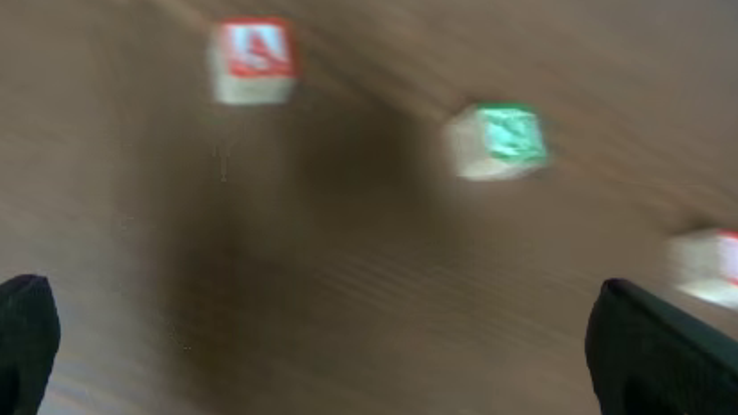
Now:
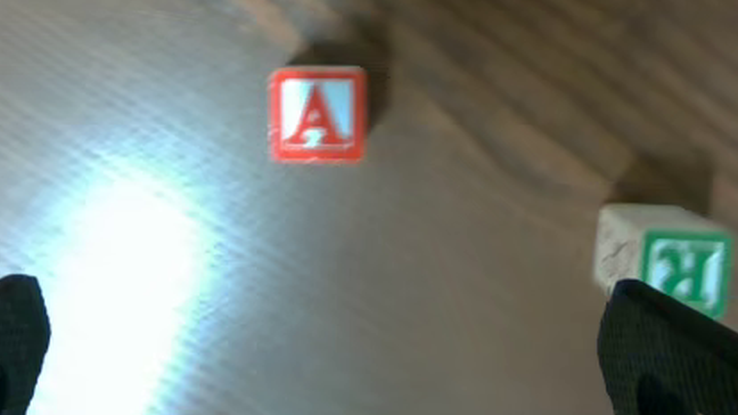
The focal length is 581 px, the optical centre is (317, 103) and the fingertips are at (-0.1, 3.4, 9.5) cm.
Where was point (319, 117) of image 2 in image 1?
[260, 48]
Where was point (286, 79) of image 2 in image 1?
[233, 25]
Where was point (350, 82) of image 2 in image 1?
[279, 27]
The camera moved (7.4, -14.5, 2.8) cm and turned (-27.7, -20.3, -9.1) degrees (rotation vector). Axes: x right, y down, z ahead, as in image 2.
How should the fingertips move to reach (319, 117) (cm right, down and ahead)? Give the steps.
In image 1: (260, 48)
Lens distortion: small
Corrected for the turn = (260, 48) rotated by (27.7, 20.3, 9.1) degrees = (521, -278)
Parallax in y = -278 − 117 = -395 px
Pixels from centre = -278 − 103 = -381 px
Depth = (focal length × move down − pixels from centre × move ahead) / parallax = (581 × (-14.5) − (-381) × 2.8) / (-395) = (-8424.5 − (-1066.8)) / (-395) = -7357.7 / (-395) = 18.6 cm
Right of the camera = (x − centre x) × depth / focal length = (319 − 317) × 18.6 / 581 = 0.1 cm
Down from the camera = (y − centre y) × depth / focal length = (117 − 103) × 18.6 / 581 = 0.4 cm
From the fingertips = (right, down, depth) − fingertips = (0.1, 0.4, 18.6) − (-0.1, 3.4, 9.5) = (0.2, -3.0, 9.1) cm
Between the fingers? no
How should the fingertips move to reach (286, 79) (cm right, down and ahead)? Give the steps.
In image 1: (233, 25)
Lens distortion: small
Corrected for the turn = (233, 25) rotated by (27.7, 20.3, 9.1) degrees = (493, -314)
Parallax in y = -314 − 79 = -393 px
Pixels from centre = -314 − 103 = -417 px
Depth = (focal length × move down − pixels from centre × move ahead) / parallax = (581 × (-14.5) − (-417) × 2.8) / (-393) = (-8424.5 − (-1167.6)) / (-393) = -7256.9 / (-393) = 18.5 cm
Right of the camera = (x − centre x) × depth / focal length = (286 − 317) × 18.5 / 581 = -1.0 cm
Down from the camera = (y − centre y) × depth / focal length = (79 − 103) × 18.5 / 581 = -0.8 cm
From the fingertips = (right, down, depth) − fingertips = (-1.0, -0.8, 18.5) − (-0.1, 3.4, 9.5) = (-0.9, -4.2, 9.0) cm
Between the fingers? no
